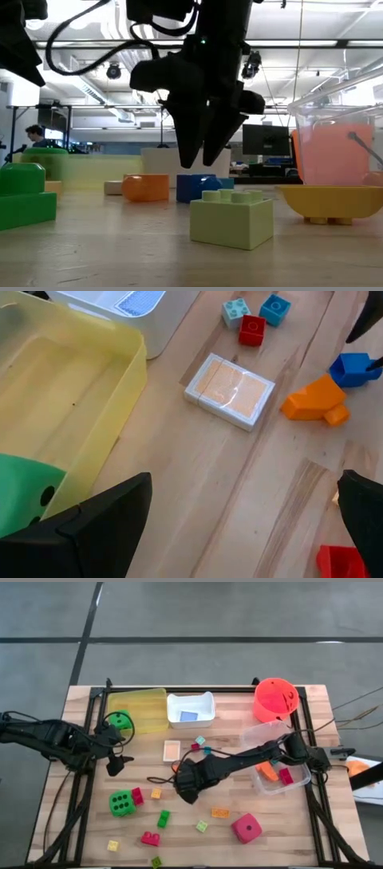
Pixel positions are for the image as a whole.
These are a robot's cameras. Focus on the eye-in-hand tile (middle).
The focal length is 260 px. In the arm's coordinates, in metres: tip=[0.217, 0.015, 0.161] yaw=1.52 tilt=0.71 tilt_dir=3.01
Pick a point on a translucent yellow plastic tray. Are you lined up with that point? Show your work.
Translucent yellow plastic tray: pixel (34, 395)
Going straight down, the gripper lands at: (218, 514)
Offset right in the picture ≈ -0.221 m
Offset up in the picture ≈ 0.136 m
Picture right, in the arm's axes = (cos(yaw), sin(yaw)) = (cos(1.52), sin(1.52)) = (0.051, 0.999)
Picture up, in the arm's axes = (-sin(yaw), cos(yaw)) = (-0.999, 0.051)
Move = offset right × picture right + offset up × picture up = -0.221 × (0.051, 0.999) + 0.136 × (-0.999, 0.051) = (-0.147, -0.214) m
Target = tip + move = (0.217, 0.015) + (-0.147, -0.214) = (0.070, -0.199) m
Length of the move = √((-0.147)² + (-0.214)²) = 0.260 m
Lined up (within 0.02 m)? 0.260 ≥ 0.02, so no
